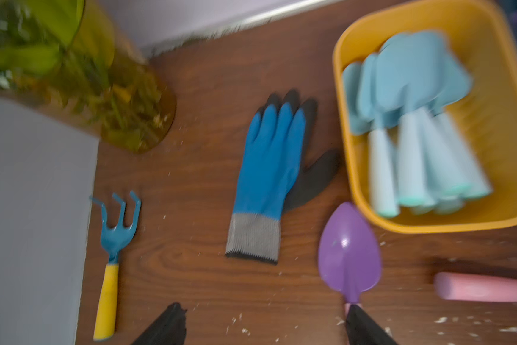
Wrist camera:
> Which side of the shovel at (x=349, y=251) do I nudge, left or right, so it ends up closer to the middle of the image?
right
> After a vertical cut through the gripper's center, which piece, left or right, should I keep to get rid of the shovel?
left
